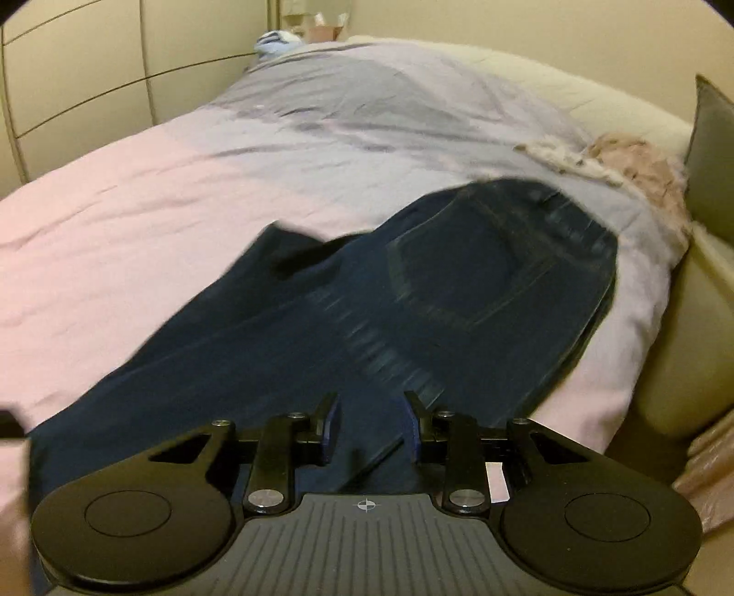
- Where in the image do you see the stitched back pocket, and how far from the camera (in millimeters)?
- (477, 271), 282 mm
- Can you measure the spot at pixel (497, 145) to the spot at pixel (433, 146)?
- 152 mm
- Where in the image do you see the jeans, and how far from the camera (in millimeters)?
- (413, 294), 267 mm
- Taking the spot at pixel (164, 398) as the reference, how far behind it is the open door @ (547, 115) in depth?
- Open door not found
- Tell me the distance from the viewpoint to the spot at pixel (276, 331).
- 228 mm
